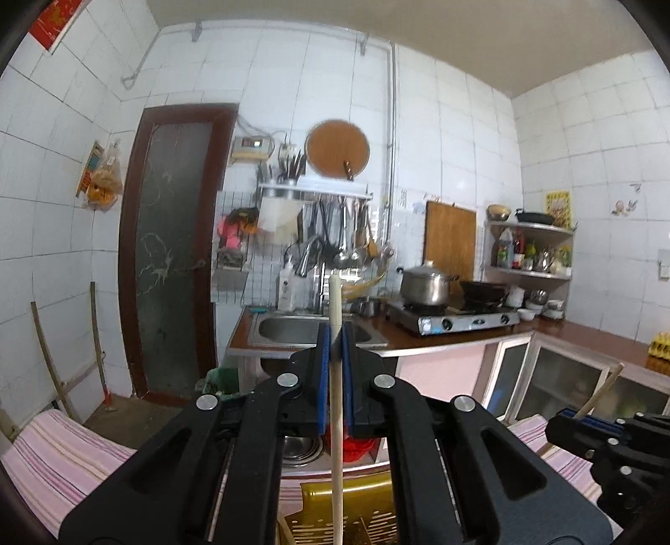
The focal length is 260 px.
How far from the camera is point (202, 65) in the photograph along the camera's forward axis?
111.9 cm

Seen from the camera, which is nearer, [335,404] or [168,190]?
[335,404]

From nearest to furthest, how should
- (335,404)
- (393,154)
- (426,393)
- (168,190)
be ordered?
(335,404) < (426,393) < (168,190) < (393,154)

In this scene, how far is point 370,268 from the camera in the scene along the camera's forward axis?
1438 mm

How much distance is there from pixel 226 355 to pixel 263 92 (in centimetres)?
155.0

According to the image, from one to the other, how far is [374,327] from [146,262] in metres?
1.299

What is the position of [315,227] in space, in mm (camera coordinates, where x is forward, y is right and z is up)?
(1317, -100, 202)

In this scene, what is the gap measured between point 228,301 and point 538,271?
198.8cm

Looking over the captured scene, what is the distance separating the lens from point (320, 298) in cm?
131.5

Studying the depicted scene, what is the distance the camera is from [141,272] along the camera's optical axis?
1194 millimetres

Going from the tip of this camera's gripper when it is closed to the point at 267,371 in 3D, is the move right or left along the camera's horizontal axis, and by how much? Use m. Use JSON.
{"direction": "left", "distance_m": 0.264}

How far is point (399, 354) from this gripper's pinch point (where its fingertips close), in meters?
0.853

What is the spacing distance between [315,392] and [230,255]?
119.5cm

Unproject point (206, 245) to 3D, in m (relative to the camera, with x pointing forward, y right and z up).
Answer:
(1.267, -0.692, 0.112)

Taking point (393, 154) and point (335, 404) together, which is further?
point (393, 154)

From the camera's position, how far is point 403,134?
1.458 meters

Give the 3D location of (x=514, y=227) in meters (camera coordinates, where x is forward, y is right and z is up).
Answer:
(1.508, 1.273, 0.283)

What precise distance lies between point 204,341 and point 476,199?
2.022 m

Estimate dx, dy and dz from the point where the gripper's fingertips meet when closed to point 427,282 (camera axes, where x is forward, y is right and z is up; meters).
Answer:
(0.982, 0.417, -0.035)

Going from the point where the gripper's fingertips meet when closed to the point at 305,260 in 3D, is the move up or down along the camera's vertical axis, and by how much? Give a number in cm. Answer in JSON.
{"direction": "up", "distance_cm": 6.6}

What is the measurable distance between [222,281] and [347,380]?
1352 millimetres

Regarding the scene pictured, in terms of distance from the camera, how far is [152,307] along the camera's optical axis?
4.025 ft

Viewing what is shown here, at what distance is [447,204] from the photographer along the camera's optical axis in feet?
5.091

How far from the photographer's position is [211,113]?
1.188 meters

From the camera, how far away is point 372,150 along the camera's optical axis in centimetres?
141.9

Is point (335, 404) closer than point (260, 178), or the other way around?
point (335, 404)

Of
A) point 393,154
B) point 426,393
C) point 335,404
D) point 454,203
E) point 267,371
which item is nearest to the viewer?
point 335,404
